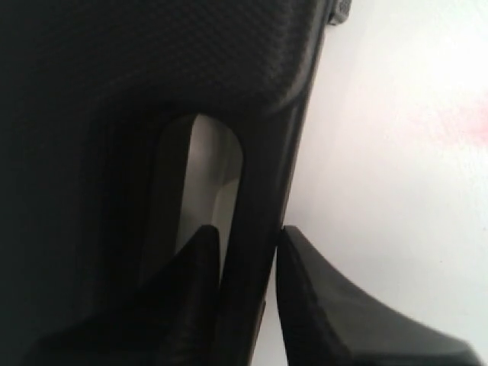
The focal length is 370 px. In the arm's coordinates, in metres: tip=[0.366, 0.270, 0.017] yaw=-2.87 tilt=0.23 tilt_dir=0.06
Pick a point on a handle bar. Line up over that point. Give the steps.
Handle bar: pixel (263, 184)
Where the gripper would land: (248, 273)
Error right in the image ~ 0.004 m
Error up in the image ~ 0.033 m
Image right, in the arm's axes = (cos(yaw), sin(yaw)) = (cos(-2.87), sin(-2.87)) = (-0.963, -0.268)
Image up, in the arm's axes = (-sin(yaw), cos(yaw)) = (0.268, -0.963)
Move = error right * image right + error up * image up = 0.004 * (-0.963, -0.268) + 0.033 * (0.268, -0.963) = (0.005, -0.033) m
Target = tip + move = (0.366, 0.270) + (0.005, -0.033) = (0.371, 0.237) m
Distance to move = sqrt(0.005**2 + (-0.033)**2) = 0.033 m
Lined up before the move (within 0.02 m)? 0.033 >= 0.02, so no
